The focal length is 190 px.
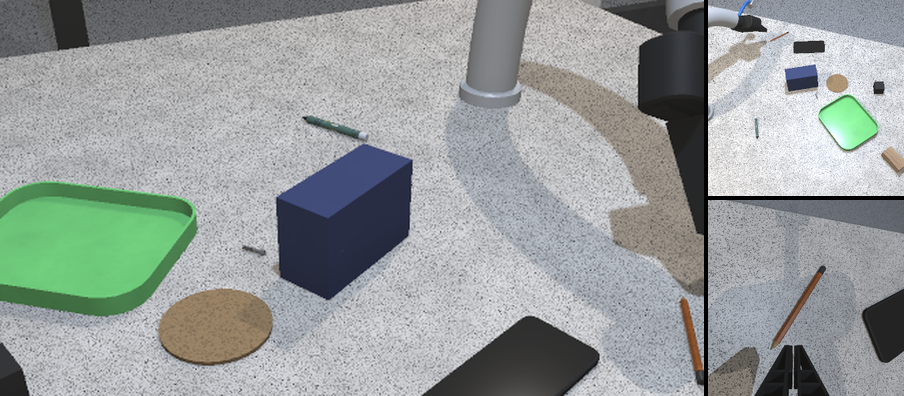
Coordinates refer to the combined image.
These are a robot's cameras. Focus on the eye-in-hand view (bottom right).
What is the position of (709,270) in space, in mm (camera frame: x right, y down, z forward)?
(-95, -27, 182)

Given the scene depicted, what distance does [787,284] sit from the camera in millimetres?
217

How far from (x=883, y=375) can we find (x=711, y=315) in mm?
227

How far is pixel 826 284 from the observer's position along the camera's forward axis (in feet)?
0.79

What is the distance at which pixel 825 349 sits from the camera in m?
0.23

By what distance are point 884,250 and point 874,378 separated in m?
0.18

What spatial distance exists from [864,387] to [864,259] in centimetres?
17.1

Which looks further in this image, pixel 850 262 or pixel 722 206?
pixel 850 262

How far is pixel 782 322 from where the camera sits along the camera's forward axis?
0.21 metres

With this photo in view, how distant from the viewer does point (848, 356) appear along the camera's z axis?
0.785 feet

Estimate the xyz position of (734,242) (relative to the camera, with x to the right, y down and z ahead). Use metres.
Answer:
(-0.076, -0.059, 0.197)

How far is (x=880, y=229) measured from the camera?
30.0 centimetres

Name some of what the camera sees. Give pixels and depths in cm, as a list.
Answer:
- phone (900, 320): 27.7 cm
- pencil (798, 307): 21.2 cm

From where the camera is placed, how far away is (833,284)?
0.806ft

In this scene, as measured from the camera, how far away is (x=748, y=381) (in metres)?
0.18

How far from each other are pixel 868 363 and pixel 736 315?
17.8 cm
